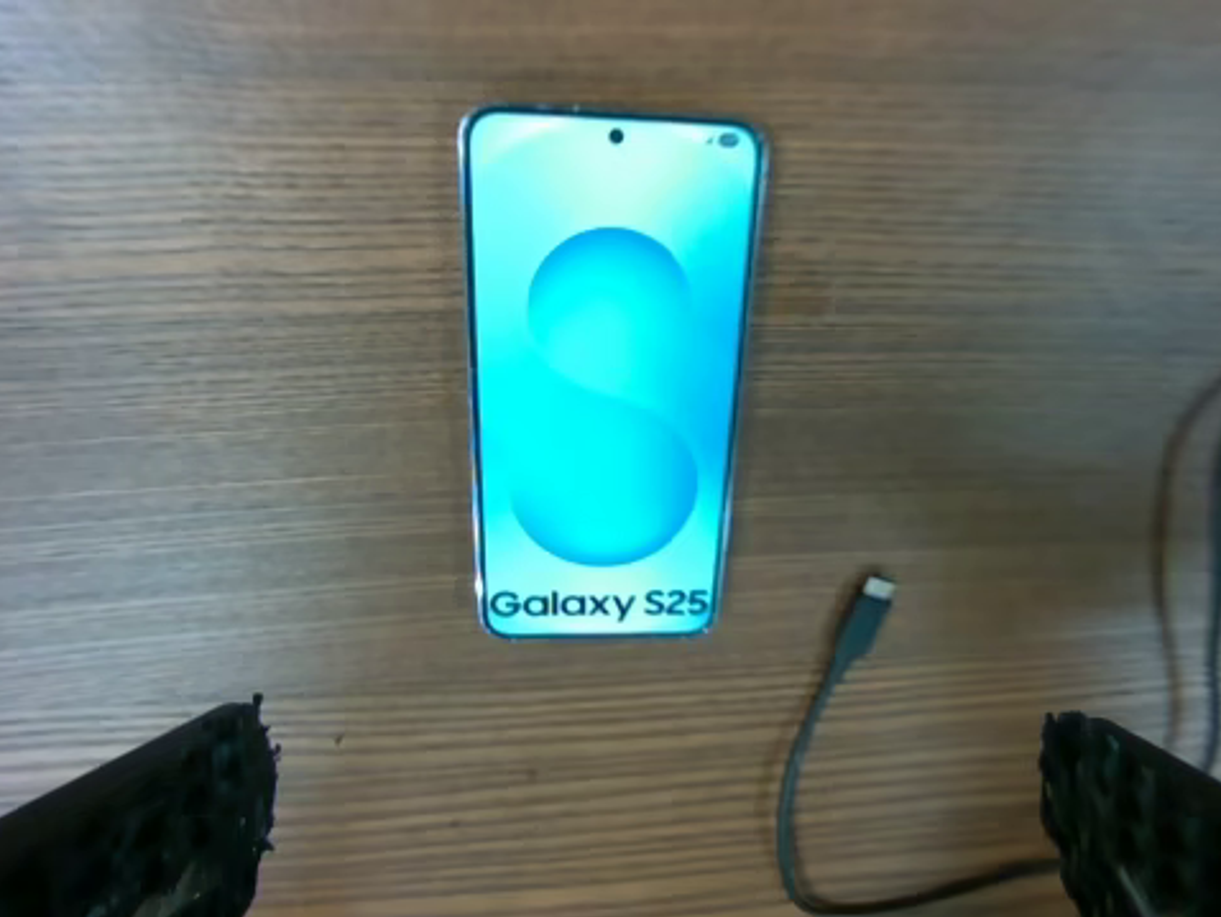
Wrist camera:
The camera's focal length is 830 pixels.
[INFO] the phone span across (cm): 7
[INFO] the phone length (cm): 14
[INFO] sensor-to-phone distance (cm): 20
